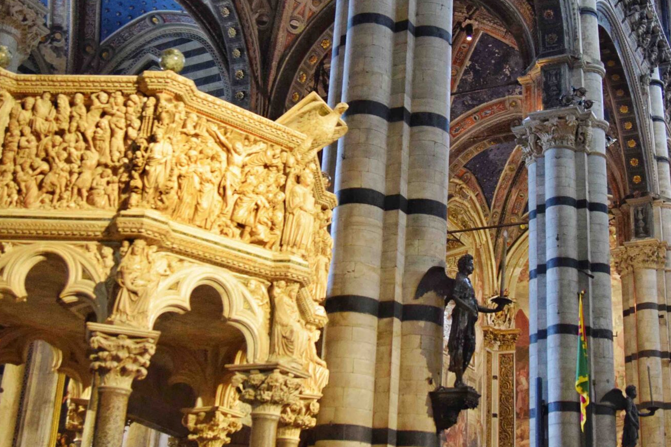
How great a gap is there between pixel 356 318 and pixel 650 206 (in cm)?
1113

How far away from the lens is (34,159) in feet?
18.3

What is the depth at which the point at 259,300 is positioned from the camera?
225 inches

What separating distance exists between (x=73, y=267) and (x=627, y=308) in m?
13.0

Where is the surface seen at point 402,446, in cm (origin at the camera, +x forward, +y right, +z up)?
(698, 51, -167)

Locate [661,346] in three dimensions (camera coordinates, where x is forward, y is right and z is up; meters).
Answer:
(15.89, 5.75, -2.18)

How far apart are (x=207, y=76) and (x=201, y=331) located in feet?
38.3

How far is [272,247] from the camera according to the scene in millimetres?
5849

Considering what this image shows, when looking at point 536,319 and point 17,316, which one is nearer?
point 17,316

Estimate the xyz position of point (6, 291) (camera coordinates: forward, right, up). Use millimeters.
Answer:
(5323, -1786, -367)

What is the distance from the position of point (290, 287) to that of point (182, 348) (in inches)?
52.9

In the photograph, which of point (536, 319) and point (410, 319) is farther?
point (536, 319)

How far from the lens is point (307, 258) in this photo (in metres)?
5.95

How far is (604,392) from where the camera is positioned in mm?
11633

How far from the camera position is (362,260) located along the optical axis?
7.18m

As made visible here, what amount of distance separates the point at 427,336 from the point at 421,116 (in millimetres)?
1881

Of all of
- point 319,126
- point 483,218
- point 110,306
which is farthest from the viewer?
point 483,218

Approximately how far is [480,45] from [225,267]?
13715 mm

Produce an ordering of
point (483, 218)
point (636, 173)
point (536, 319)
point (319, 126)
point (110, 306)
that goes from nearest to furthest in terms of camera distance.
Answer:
1. point (110, 306)
2. point (319, 126)
3. point (536, 319)
4. point (636, 173)
5. point (483, 218)

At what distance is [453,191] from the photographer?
22.4 m

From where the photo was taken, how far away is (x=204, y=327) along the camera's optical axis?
244 inches

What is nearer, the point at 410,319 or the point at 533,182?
the point at 410,319

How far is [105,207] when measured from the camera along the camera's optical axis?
5.42m
